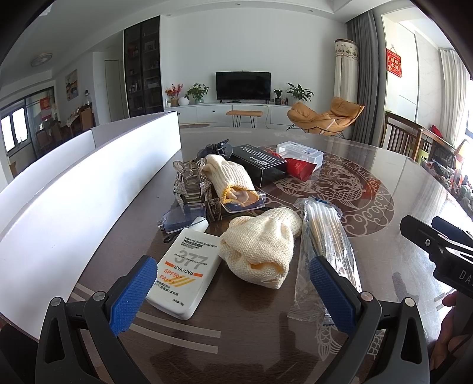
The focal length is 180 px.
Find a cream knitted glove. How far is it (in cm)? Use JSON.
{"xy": [260, 245], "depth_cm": 12.5}
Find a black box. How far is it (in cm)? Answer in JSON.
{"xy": [260, 161], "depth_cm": 27.5}
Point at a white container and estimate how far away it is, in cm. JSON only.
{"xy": [88, 189], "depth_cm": 16.0}
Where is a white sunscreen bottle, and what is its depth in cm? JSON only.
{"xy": [185, 271], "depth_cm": 14.6}
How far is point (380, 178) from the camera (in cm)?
32.5
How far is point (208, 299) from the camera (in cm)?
13.9
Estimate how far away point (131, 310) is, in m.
0.069
